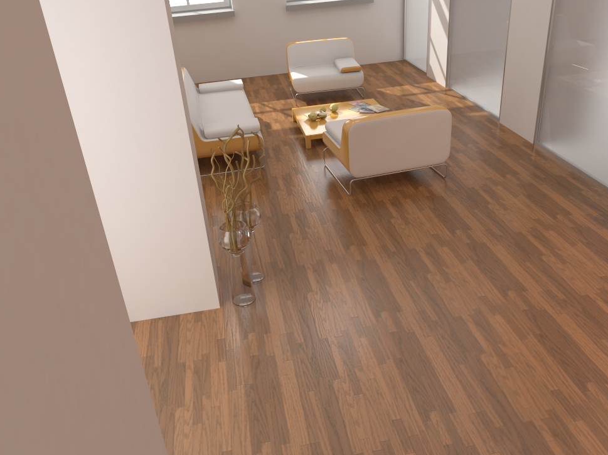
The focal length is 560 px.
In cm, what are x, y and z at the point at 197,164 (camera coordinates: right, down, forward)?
(-63, -37, 330)

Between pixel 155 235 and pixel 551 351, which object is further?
pixel 155 235

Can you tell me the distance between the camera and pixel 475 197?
4.56 meters

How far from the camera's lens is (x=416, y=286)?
354 centimetres

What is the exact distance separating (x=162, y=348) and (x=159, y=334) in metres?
0.14

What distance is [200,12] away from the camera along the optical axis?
831 centimetres

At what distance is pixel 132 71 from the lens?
9.02 feet

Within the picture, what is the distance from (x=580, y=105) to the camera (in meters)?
4.71

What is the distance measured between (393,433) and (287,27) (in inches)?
283

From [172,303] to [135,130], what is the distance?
1.11 meters

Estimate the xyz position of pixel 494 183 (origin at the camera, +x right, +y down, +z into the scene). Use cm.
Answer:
(163, -37, 476)

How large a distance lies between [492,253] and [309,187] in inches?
70.3

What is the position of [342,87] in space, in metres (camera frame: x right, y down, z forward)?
(0.50, -1.80, 7.13)

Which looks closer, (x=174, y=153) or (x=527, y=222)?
(x=174, y=153)

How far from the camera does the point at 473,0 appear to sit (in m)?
6.34

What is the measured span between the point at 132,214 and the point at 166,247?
0.28 metres

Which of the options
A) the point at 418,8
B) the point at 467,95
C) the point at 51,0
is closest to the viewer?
the point at 51,0

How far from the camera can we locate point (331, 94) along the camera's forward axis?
755cm

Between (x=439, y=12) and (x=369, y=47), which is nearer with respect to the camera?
(x=439, y=12)

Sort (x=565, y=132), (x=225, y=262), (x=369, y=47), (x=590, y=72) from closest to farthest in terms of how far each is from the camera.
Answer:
(x=225, y=262) → (x=590, y=72) → (x=565, y=132) → (x=369, y=47)

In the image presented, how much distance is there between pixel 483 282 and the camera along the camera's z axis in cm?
353

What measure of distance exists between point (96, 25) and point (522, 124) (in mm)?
4388

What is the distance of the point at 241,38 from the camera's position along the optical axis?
8.45 meters
